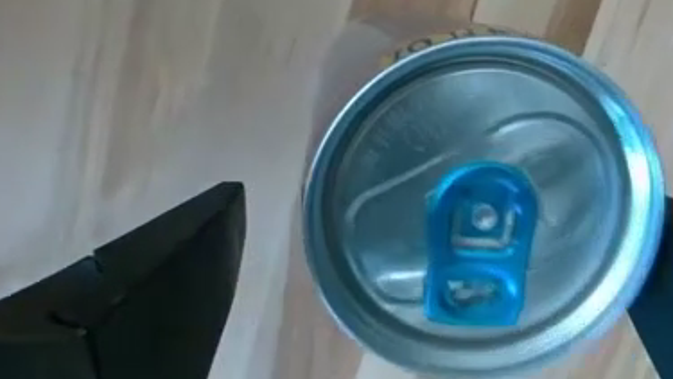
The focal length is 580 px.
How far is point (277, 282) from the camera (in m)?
0.220
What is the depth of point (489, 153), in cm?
7.8
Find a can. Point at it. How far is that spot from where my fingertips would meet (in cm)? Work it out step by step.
Where the fingertips would meet: at (427, 209), depth: about 11.0 cm
Can: at (483, 194), depth: about 7.8 cm
Ahead = object depth - fingertip depth = 7.8 - 11.0 = -3.2 cm
Right of the fingertips: about 0.5 cm
Down from the fingertips: about -0.7 cm
Total distance = sqrt(ahead^2 + right^2 + down^2) = sqrt((-3.2)^2 + 0.5^2 + (-0.7)^2) = 3.3 cm
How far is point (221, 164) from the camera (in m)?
0.209
